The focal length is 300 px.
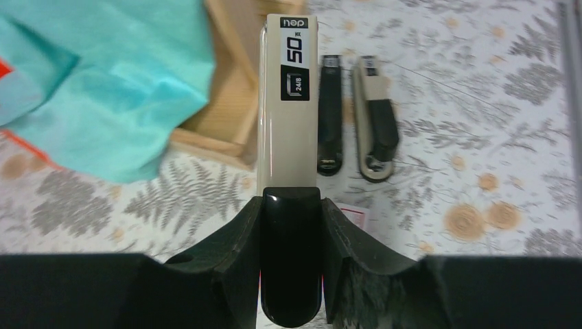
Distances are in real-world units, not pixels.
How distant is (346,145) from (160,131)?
0.731ft

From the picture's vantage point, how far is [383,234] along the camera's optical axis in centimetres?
32.9

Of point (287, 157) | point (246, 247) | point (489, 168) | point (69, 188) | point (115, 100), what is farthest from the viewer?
point (69, 188)

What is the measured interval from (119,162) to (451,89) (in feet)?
1.41

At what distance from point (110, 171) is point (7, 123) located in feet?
0.60

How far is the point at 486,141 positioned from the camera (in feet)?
1.13

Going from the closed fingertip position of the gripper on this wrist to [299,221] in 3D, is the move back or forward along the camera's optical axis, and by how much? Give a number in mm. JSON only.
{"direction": "back", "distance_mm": 23}

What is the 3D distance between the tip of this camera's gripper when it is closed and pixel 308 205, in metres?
0.02

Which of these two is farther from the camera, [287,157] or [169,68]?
[169,68]

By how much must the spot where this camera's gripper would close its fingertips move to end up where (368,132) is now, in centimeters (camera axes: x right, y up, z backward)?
(8.9, 6.0, -19.8)

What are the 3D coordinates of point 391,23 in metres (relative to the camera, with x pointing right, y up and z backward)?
(0.138, 0.204, -0.416)

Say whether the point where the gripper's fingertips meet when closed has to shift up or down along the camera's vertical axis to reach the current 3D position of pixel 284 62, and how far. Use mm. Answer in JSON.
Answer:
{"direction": "up", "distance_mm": 66}

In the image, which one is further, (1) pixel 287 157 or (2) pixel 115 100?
(2) pixel 115 100

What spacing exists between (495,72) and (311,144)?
1.177 ft

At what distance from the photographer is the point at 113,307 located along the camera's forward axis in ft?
0.10

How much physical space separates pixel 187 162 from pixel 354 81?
242mm

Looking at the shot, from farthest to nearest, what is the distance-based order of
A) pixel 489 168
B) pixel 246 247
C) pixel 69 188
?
1. pixel 69 188
2. pixel 489 168
3. pixel 246 247

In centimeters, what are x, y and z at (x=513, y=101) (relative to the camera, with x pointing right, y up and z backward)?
(26.5, 8.0, -35.4)

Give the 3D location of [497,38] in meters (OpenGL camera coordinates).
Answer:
(0.267, 0.169, -0.384)

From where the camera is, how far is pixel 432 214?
1.075 feet

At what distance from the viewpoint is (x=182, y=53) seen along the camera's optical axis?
0.35m

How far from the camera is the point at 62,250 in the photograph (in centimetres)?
38.0

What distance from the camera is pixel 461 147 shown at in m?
0.35

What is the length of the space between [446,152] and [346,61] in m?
0.18

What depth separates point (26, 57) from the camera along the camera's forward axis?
1.157 feet

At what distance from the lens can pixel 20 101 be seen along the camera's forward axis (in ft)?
1.27

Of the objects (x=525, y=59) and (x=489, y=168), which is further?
(x=525, y=59)
